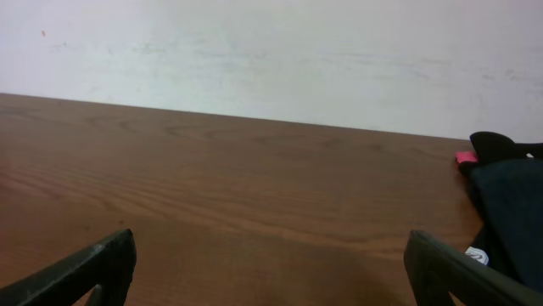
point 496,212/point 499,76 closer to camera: point 496,212
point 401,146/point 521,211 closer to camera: point 521,211
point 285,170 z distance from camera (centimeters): 45.3
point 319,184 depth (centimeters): 41.9
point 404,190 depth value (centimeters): 41.0
